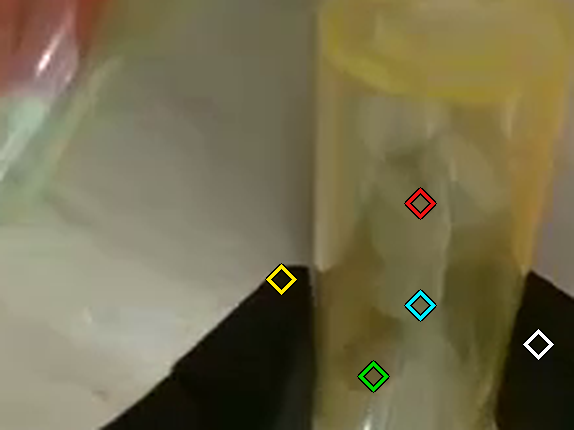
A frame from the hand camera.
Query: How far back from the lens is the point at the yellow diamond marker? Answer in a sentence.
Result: The distance between the lens and the point at the yellow diamond marker is 100 millimeters.
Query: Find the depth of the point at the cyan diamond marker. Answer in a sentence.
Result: The camera depth at the point at the cyan diamond marker is 95 millimeters.
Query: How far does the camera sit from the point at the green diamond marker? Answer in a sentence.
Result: From the viewpoint of this photo, the point at the green diamond marker is 100 millimeters away.
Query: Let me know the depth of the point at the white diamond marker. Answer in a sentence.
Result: The camera is separated from the point at the white diamond marker by 85 millimeters.
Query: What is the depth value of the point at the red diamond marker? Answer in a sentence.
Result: The range from the camera to the point at the red diamond marker is 91 millimeters.
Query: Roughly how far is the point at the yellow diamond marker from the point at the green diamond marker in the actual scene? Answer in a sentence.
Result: Between the point at the yellow diamond marker and the point at the green diamond marker, the distance is 15 millimeters.
